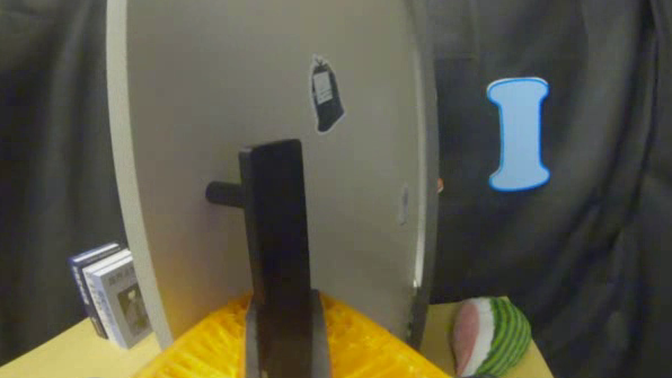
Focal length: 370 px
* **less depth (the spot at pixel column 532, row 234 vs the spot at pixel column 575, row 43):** the spot at pixel column 575, row 43
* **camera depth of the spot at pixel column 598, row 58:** 7.6in
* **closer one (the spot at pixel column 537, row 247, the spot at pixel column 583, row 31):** the spot at pixel column 583, row 31
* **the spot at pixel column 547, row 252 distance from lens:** 9.6in
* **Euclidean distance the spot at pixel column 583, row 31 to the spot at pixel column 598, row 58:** 0.9in
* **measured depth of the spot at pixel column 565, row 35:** 7.8in
